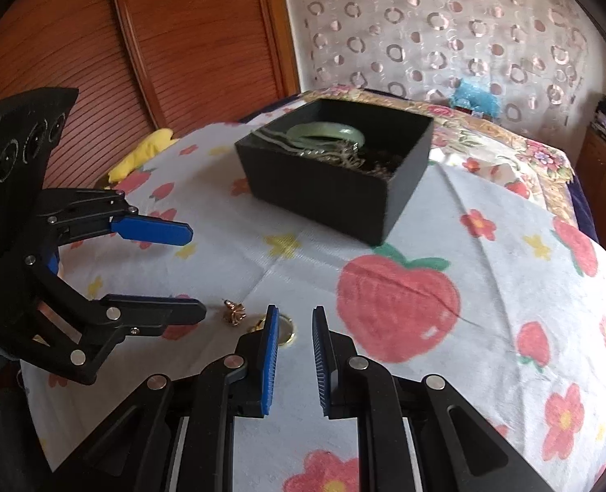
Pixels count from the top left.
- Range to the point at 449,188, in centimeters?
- 20.2 centimeters from the camera.
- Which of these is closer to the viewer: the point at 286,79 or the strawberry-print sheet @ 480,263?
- The strawberry-print sheet @ 480,263.
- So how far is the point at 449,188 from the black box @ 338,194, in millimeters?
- About 125 millimeters.
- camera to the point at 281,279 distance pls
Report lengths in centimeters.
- Maybe 16.3 centimeters.
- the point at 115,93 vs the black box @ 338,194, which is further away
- I'd go with the point at 115,93.
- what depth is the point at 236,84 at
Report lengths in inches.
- It's 36.5 inches away.
